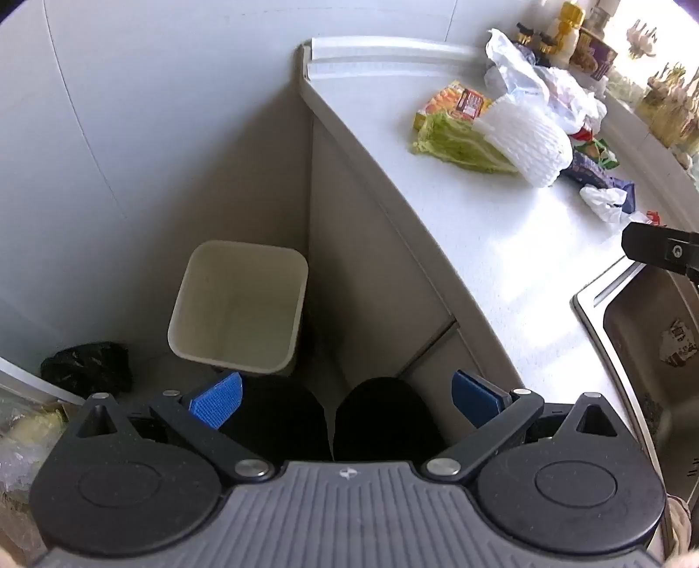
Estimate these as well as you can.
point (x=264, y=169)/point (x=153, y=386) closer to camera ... point (x=264, y=169)
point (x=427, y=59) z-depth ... 14.0 inches
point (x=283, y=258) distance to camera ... 21.7 inches
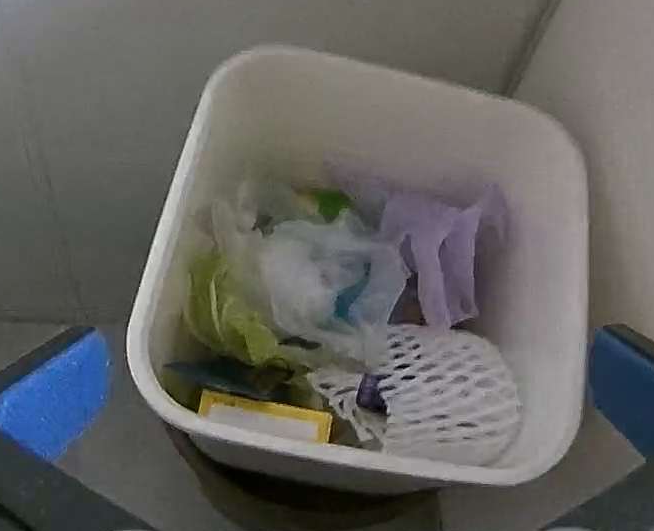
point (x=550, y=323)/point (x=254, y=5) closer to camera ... point (x=550, y=323)
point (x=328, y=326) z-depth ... 14.1 inches
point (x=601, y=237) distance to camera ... 13.9 inches
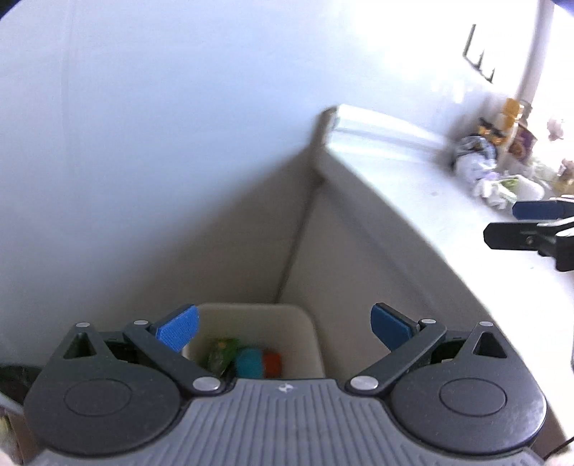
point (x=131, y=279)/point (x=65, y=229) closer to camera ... point (x=65, y=229)
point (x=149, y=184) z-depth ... 11.0 inches
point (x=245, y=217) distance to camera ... 14.8 inches
